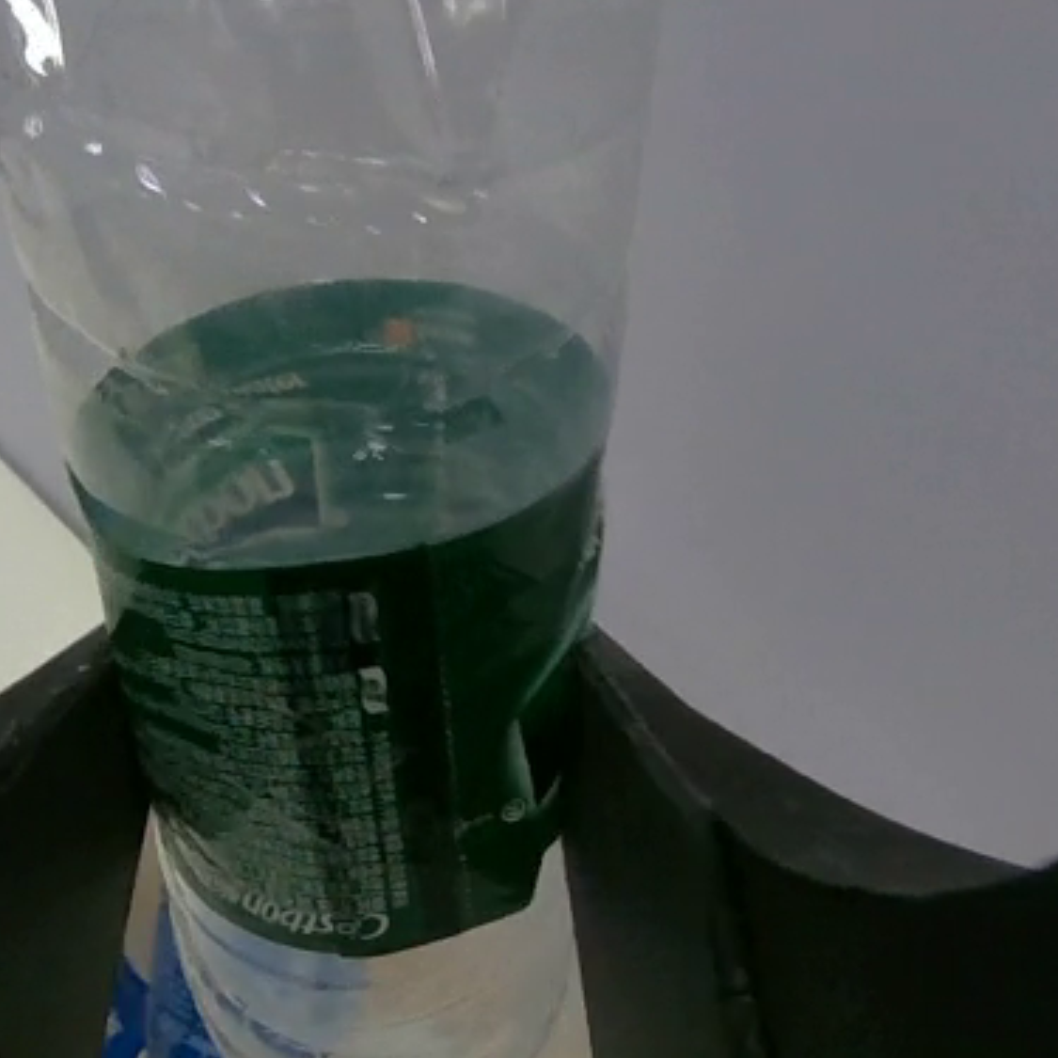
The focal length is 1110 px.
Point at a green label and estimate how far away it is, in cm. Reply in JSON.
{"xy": [356, 715], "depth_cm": 11.1}
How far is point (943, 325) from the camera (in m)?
0.277
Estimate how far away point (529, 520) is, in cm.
10.9
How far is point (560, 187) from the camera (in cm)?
32.4
